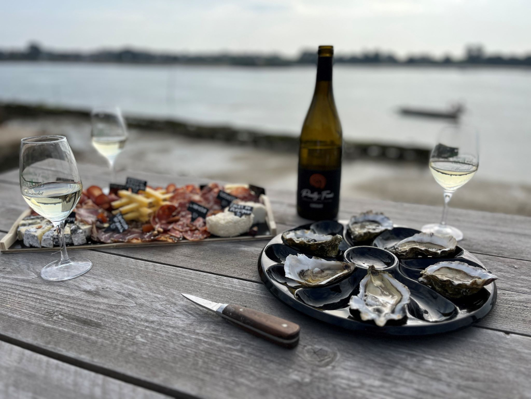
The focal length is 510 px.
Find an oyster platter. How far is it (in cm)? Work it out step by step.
Position in the image: (377, 276)
Opposite edges: (260, 258), (495, 293)
Apparent size = √((495 - 260)² + (293 - 258)²) = 238 px
Physical size ≈ 28.3 cm
Depth = focal length · physical size / apparent size = 510 · 28.3 / 238 = 60.6 cm
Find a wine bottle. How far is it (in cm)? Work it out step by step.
Position in the image: (321, 149)
Opposite edges: (317, 220), (325, 45)
Apparent size = √((325 - 317)² + (220 - 45)²) = 175 px
Physical size ≈ 31.9 cm
Depth = focal length · physical size / apparent size = 510 · 31.9 / 175 = 93.0 cm
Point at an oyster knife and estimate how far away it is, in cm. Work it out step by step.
Position in the image: (253, 321)
Opposite edges: (181, 293), (297, 338)
Apparent size = √((297 - 181)² + (338 - 293)²) = 124 px
Physical size ≈ 13.3 cm
Depth = focal length · physical size / apparent size = 510 · 13.3 / 124 = 54.7 cm
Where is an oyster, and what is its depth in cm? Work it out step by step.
Position in the image: (456, 278)
Opposite edges: (420, 277), (495, 279)
Apparent size = √((495 - 420)² + (279 - 277)²) = 75 px
Physical size ≈ 8.8 cm
Depth = focal length · physical size / apparent size = 510 · 8.8 / 75 = 59.8 cm
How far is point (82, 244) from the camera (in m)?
0.762
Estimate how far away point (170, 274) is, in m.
0.677
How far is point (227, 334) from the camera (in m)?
0.552
